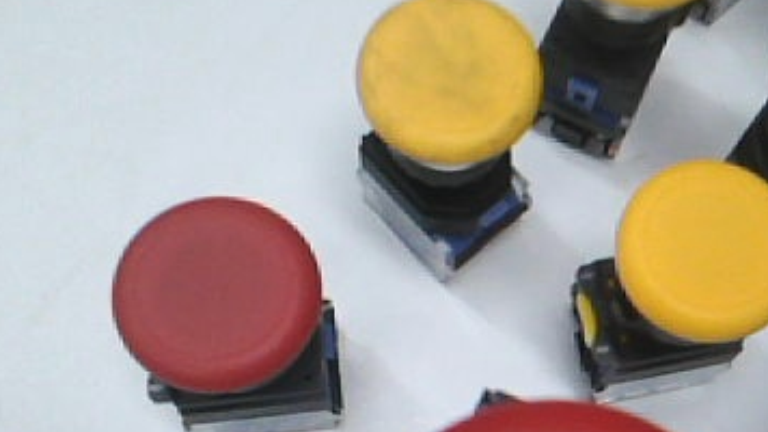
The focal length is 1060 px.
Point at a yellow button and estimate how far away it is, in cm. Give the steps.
Location: (449, 78)
Endpoints: (359, 77), (540, 77)
Size in pixels = 540 - 359 = 181 px
Physical size ≈ 3.7 cm
Depth = focal length * physical size / size in pixels = 1060 * 3.7 / 181 = 21.7 cm
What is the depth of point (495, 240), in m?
0.292
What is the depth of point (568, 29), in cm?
26.4
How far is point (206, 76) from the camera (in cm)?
29.3
